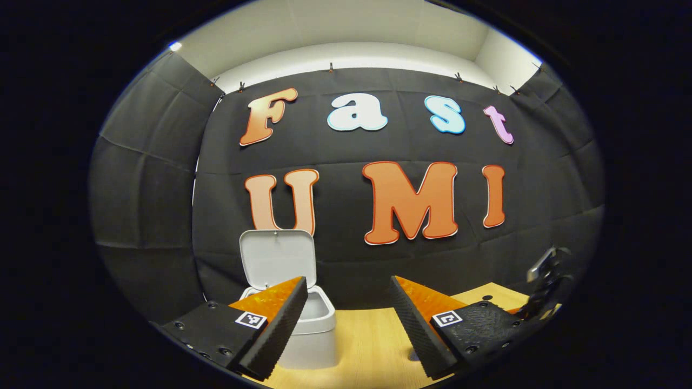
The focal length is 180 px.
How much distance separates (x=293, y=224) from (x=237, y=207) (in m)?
0.282

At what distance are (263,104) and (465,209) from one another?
1.106m

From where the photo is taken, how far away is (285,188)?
24.79 inches

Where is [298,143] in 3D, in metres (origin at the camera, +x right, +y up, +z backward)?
(-0.191, 0.249, -0.650)

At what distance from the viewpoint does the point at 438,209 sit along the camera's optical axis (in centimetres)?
57.3

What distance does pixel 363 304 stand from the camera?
614 millimetres

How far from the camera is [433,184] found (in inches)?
22.89

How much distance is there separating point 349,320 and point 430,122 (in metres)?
1.045

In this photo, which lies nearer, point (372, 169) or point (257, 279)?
point (257, 279)

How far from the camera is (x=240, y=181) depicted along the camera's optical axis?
0.652m

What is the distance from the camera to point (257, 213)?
24.70 inches

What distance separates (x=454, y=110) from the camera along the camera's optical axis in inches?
24.46

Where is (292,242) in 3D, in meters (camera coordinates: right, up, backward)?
(-0.142, -0.134, -0.432)

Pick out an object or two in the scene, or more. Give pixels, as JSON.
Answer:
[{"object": "bin", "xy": [310, 335]}]

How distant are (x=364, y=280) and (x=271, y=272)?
356 mm

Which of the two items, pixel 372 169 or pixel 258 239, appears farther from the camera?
pixel 372 169

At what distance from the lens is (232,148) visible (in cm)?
67.8
